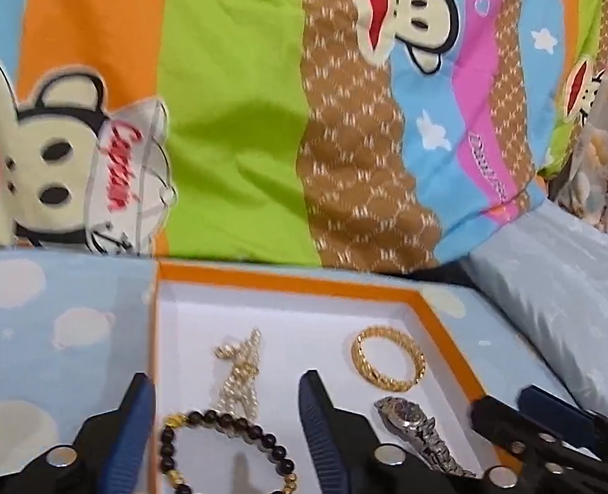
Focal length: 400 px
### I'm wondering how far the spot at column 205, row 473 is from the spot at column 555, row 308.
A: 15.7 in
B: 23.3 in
A

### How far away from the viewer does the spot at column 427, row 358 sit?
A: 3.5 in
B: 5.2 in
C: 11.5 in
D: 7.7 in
C

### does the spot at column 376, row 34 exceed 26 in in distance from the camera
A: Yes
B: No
B

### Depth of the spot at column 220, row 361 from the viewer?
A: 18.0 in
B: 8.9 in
B

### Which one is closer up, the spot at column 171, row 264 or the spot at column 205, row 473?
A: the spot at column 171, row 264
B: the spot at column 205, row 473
B

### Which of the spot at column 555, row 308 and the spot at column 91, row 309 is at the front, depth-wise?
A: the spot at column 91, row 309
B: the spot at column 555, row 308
A

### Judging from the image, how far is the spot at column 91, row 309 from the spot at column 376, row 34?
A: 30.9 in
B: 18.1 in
B

